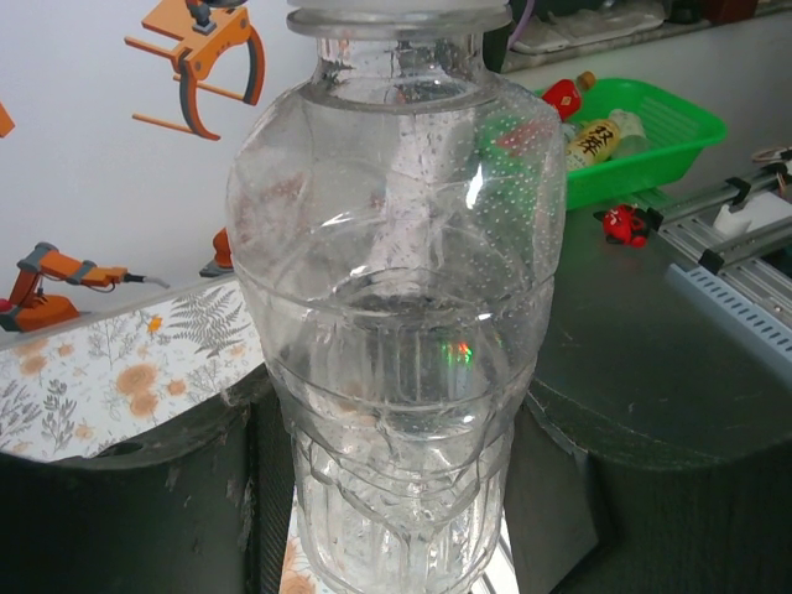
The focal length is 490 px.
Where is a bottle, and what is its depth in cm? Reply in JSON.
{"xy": [564, 95], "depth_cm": 83.9}
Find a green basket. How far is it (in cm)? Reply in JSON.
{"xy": [681, 129], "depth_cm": 81.9}
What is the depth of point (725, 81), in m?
1.015
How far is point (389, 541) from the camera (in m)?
0.094
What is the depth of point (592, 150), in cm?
77.7
